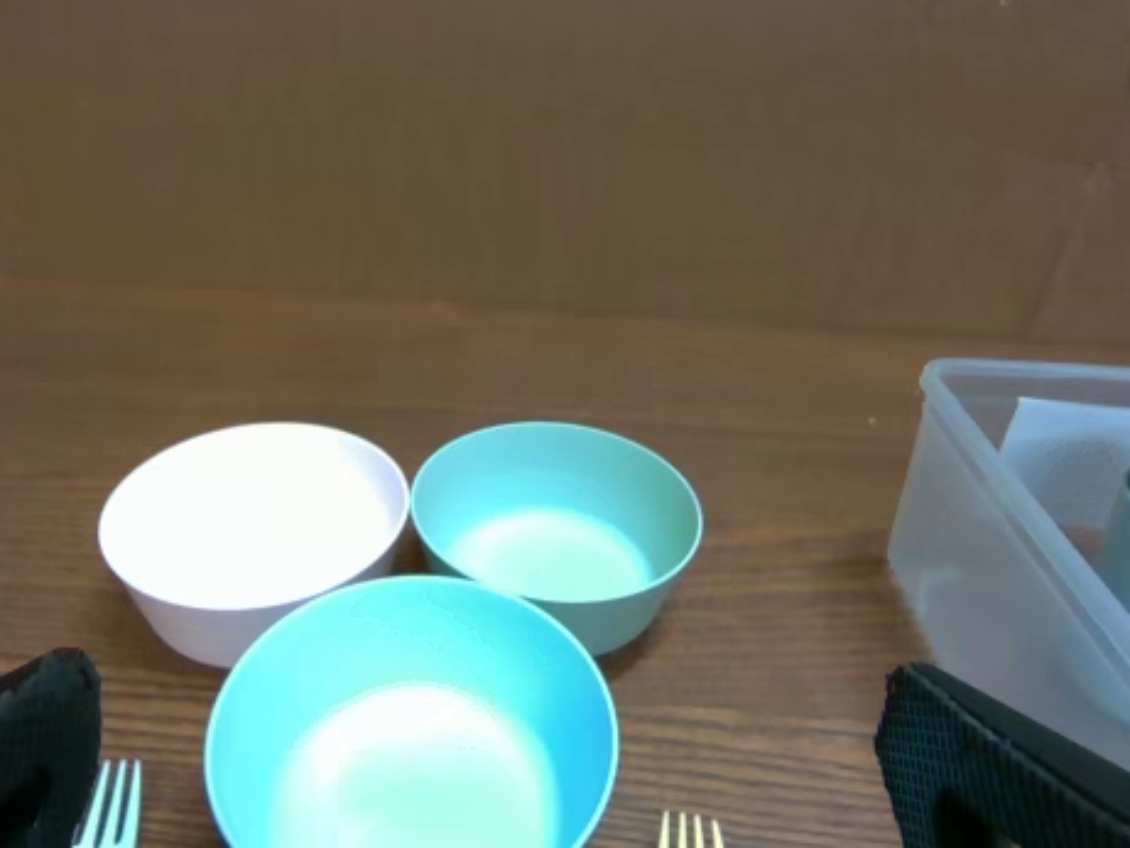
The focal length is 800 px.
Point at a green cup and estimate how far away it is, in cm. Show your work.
Pixel: (557, 515)
Edge pixels: (435, 453), (673, 579)
Size in the image = √((673 − 435)² + (579 − 453)²) = 269 px
Real size ≈ 11.7 cm
Depth = focal length × real size / size in the image = 800 × 11.7 / 269 = 34.8 cm
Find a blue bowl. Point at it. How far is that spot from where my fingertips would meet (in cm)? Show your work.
Where the fingertips would meet: at (490, 691), depth ≈ 9.5 cm
Blue bowl: at (410, 729), depth ≈ 27.8 cm
Forward = object depth − fingertip depth = 27.8 − 9.5 = 18.3 cm
Right of the fingertips ≈ -3.0 cm
Down from the fingertips ≈ 7.8 cm
Straight-line distance = √(forward² + right² + down²) = √(18.3² + (-3.0)² + 7.8²) = 20.1 cm
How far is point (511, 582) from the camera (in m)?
0.35
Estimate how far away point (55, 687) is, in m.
0.09
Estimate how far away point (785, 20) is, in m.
0.51
